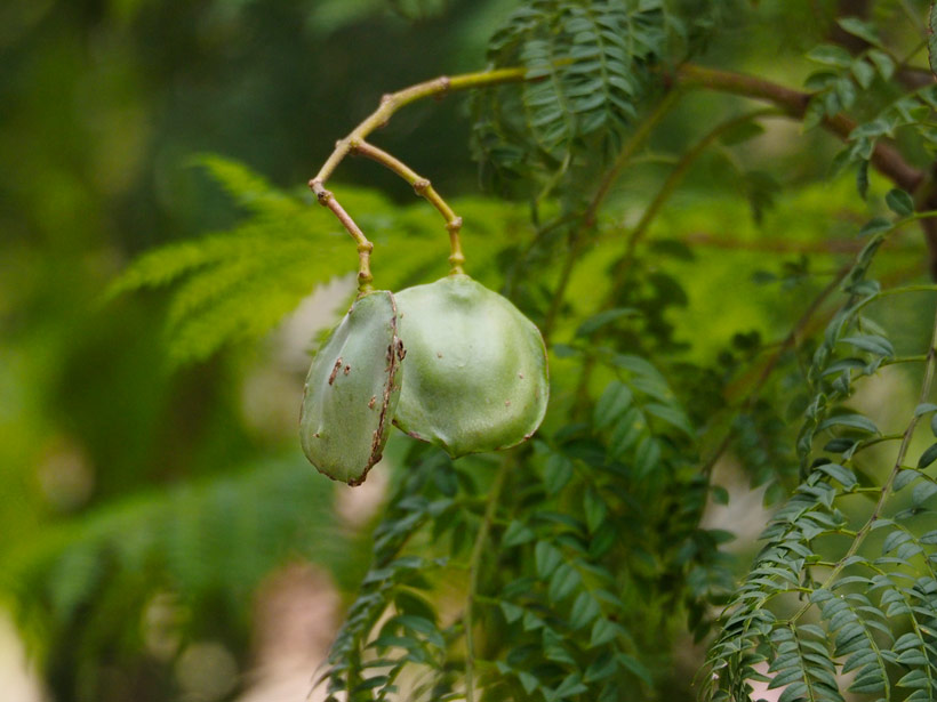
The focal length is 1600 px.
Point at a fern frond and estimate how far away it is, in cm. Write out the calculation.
Pixel: (294, 256)
Edge pixels: (109, 293), (513, 208)
Size in the image = √((513 - 109)² + (293 - 208)²) = 413 px
Physical size ≈ 20.0 cm
Distance = focal length · physical size / size in the image = 1600 · 20.0 / 413 = 77.5 cm
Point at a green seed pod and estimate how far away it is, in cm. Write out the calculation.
Pixel: (352, 390)
Edge pixels: (334, 479), (377, 292)
Size in the image = √((377 - 334)² + (479 - 292)²) = 192 px
Physical size ≈ 5.3 cm
Distance = focal length · physical size / size in the image = 1600 · 5.3 / 192 = 44.2 cm
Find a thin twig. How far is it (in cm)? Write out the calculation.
Pixel: (597, 204)
Edge pixels: (544, 341), (672, 90)
Size in the image = √((672 - 544)² + (341 - 90)²) = 282 px
Physical size ≈ 10.4 cm
Distance = focal length · physical size / size in the image = 1600 · 10.4 / 282 = 59.0 cm
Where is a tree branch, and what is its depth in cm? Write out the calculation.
Pixel: (798, 110)
Edge pixels: (683, 64), (923, 176)
Size in the image = √((923 - 683)² + (176 - 64)²) = 265 px
Physical size ≈ 9.7 cm
Distance = focal length · physical size / size in the image = 1600 · 9.7 / 265 = 58.6 cm
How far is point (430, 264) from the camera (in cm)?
80.4
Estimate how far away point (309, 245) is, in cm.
74.8
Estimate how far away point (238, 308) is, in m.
0.771
